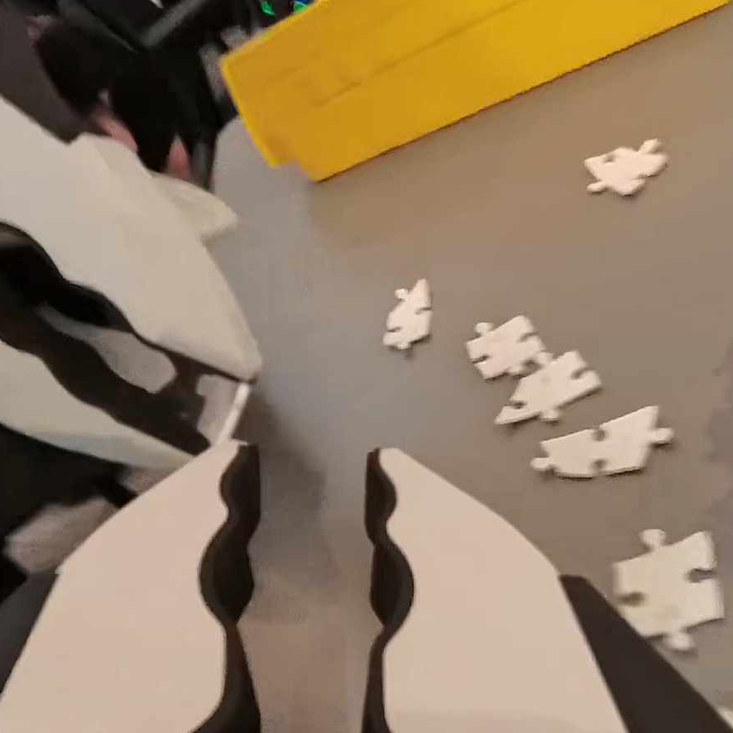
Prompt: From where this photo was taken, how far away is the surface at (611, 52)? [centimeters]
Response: about 43.5cm

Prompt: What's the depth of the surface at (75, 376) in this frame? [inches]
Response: about 6.0in

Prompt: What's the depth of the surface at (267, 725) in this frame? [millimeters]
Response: about 231mm

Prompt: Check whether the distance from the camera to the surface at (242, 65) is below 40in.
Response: yes

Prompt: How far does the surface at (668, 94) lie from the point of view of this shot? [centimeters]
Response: about 38.3cm

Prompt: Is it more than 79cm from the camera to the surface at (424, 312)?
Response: no

